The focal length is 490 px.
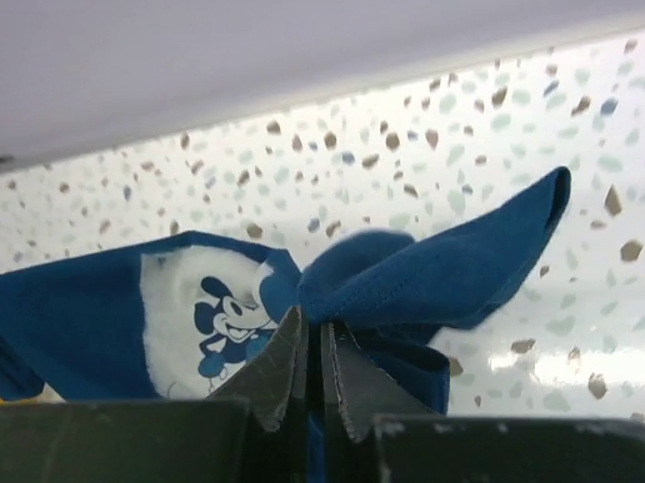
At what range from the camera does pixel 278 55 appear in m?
0.545

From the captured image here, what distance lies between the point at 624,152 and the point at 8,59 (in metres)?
0.648

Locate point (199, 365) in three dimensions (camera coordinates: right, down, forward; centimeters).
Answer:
(-8.8, 8.9, 34.9)

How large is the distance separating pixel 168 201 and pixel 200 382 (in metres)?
0.318

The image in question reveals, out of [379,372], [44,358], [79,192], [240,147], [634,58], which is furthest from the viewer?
[79,192]

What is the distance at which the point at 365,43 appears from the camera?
523mm

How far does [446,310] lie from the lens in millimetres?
157

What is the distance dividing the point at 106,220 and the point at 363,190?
0.348 m

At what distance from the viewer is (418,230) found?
47.1cm

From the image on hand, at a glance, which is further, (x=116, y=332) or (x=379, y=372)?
(x=116, y=332)

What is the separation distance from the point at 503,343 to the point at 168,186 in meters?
0.429

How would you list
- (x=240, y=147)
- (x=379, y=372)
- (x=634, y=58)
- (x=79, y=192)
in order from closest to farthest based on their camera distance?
(x=379, y=372), (x=634, y=58), (x=240, y=147), (x=79, y=192)

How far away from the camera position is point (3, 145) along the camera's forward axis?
0.745 meters

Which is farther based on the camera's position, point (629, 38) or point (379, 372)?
point (629, 38)

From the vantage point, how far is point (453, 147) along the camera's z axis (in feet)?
1.591

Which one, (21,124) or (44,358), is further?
(21,124)

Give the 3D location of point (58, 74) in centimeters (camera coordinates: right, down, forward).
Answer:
(-31.4, -19.9, 58.5)

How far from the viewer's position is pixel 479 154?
473mm

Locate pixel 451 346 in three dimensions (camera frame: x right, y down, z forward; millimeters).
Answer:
(113, 92, 426)

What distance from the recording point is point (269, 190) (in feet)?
1.815

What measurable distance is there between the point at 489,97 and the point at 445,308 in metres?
0.389

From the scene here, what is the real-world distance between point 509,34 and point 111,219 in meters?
0.512

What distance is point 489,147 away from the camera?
0.471 metres
